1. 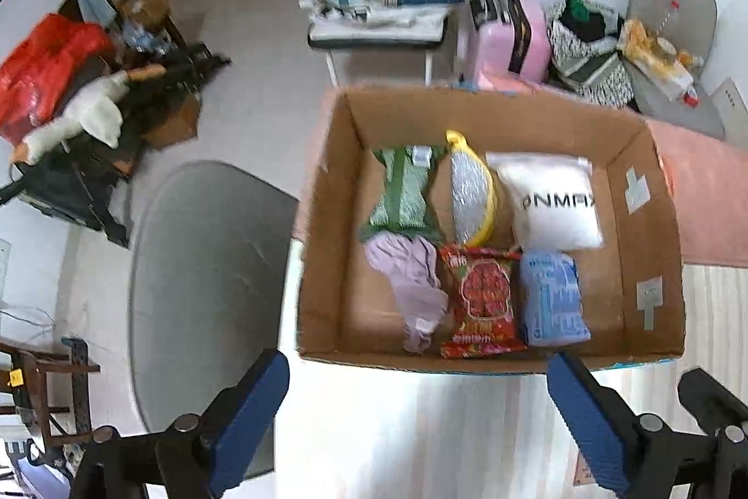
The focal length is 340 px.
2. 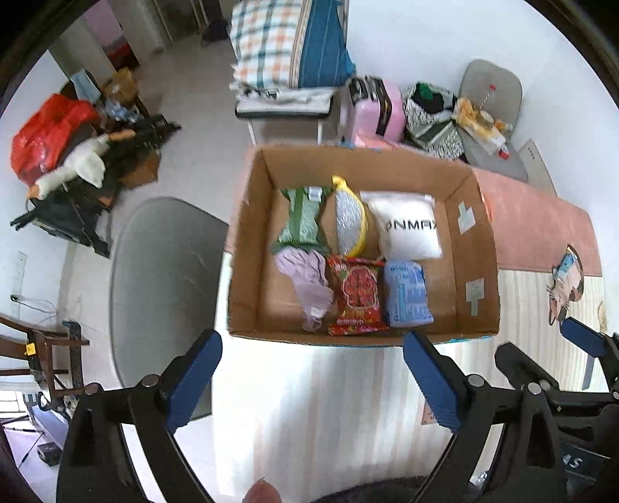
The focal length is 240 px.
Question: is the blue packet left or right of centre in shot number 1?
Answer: right

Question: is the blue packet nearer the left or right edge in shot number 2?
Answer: right

